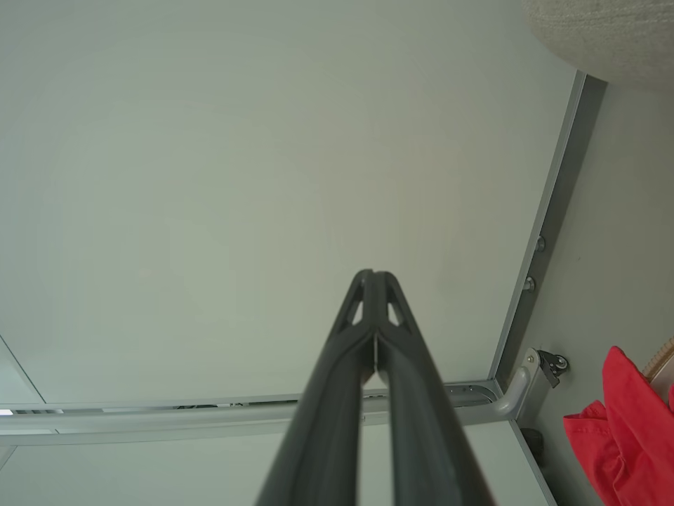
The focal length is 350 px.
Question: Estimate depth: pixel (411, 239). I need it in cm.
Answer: I'd say 70.2 centimetres.

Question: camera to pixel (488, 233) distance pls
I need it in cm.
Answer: Its depth is about 69.7 centimetres.

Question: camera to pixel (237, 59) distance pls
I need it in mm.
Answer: Maybe 537 millimetres.

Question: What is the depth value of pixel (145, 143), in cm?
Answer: Looks like 58.2 centimetres.

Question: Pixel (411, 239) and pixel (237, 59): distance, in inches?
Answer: I'd say 17.3 inches.

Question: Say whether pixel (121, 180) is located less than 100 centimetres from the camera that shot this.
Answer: Yes

